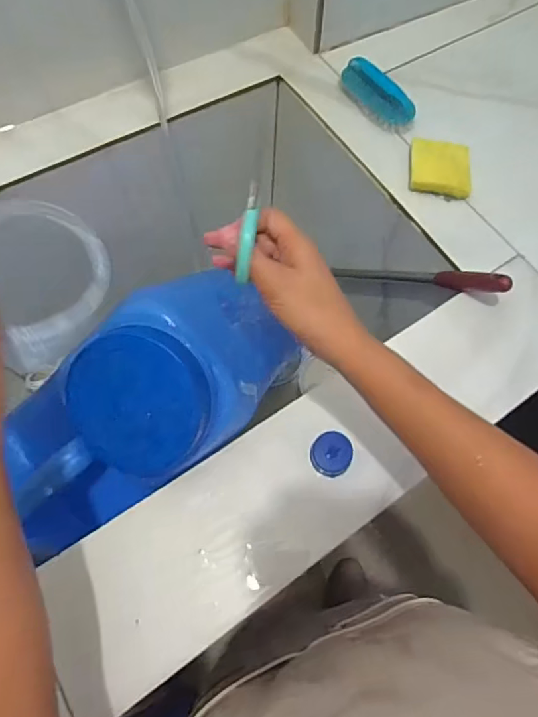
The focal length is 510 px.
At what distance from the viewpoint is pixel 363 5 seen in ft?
2.172

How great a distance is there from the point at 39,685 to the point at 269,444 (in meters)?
0.242

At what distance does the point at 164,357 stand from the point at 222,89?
454mm

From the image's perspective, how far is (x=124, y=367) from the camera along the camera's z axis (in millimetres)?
416

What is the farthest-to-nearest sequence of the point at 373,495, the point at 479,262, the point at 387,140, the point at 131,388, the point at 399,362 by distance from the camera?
the point at 387,140
the point at 479,262
the point at 373,495
the point at 131,388
the point at 399,362

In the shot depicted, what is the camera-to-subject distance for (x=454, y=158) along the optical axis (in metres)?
0.602

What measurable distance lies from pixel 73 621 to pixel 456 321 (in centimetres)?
45.2

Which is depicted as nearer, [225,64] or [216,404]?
[216,404]

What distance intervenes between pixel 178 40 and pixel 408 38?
0.348m

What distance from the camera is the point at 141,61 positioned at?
642 mm

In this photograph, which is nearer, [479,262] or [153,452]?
[153,452]

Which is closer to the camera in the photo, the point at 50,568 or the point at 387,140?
the point at 50,568

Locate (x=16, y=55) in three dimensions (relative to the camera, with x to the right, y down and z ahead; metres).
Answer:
(-0.292, -0.352, 0.576)

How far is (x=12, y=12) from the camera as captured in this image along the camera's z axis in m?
0.538

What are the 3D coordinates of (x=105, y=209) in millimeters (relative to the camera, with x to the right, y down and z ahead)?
(-215, -199, 671)

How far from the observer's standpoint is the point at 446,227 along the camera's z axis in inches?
23.03

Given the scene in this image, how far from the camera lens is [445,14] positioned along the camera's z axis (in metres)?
0.722

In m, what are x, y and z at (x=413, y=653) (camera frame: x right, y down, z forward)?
(0.101, 0.202, 0.370)

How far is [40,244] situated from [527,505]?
1.386 feet

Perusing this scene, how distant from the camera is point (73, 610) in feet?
1.453

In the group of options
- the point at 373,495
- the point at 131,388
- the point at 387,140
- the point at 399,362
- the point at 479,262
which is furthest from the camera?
the point at 387,140

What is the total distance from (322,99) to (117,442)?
514 mm

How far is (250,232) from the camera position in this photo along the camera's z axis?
34.2 cm
